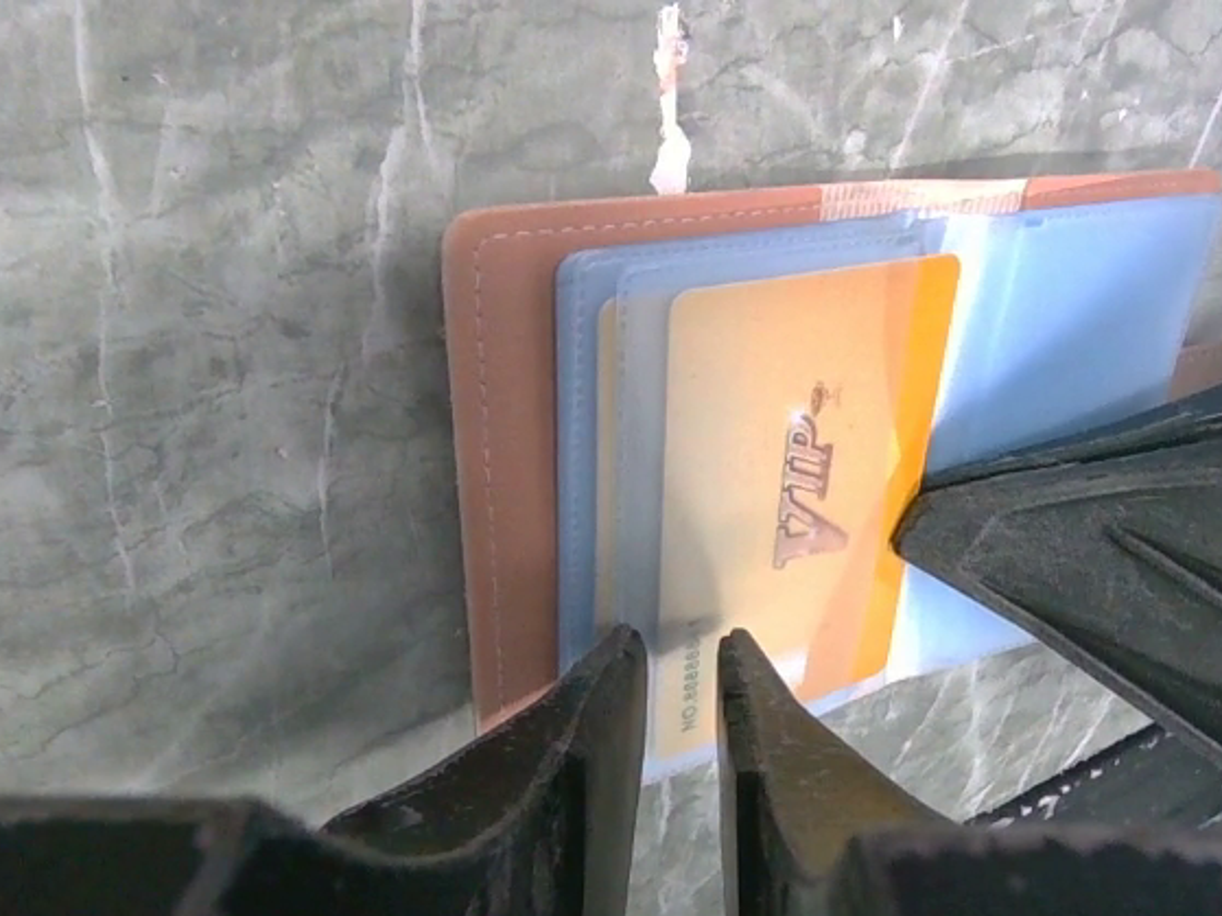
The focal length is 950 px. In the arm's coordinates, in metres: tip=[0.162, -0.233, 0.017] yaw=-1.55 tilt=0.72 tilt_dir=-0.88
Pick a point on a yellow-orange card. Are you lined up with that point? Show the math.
Yellow-orange card: at (803, 355)
Going straight down, the gripper lands at: (660, 627)
Gap right in the picture: about 0.024 m
Gap up in the picture: about 0.043 m
Picture right, in the arm's axes = (cos(yaw), sin(yaw)) = (cos(-1.55), sin(-1.55)) = (0.021, -1.000)
Picture up, in the arm's axes = (-sin(yaw), cos(yaw)) = (1.000, 0.021)
Move = gap right * picture right + gap up * picture up = 0.024 * (0.021, -1.000) + 0.043 * (1.000, 0.021) = (0.044, -0.023) m
New position = tip + move = (0.162, -0.233) + (0.044, -0.023) = (0.206, -0.256) m
Length of the move = sqrt(0.044^2 + (-0.023)^2) = 0.050 m
Lined up (within 0.02 m)? 0.050 >= 0.02, so no
